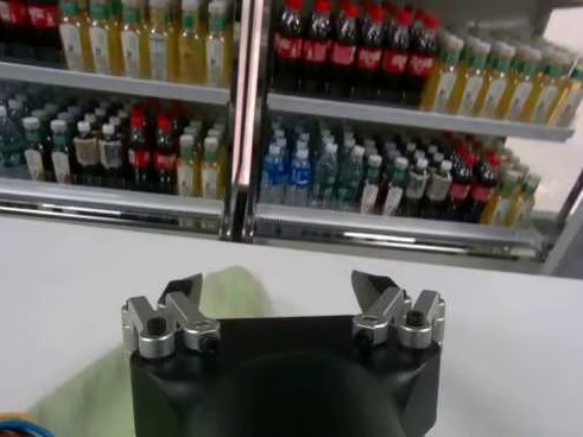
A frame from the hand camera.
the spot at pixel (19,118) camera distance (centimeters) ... 110.4
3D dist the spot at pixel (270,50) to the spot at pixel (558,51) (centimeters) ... 81.4
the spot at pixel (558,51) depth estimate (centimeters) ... 110.8
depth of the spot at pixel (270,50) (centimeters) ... 97.8
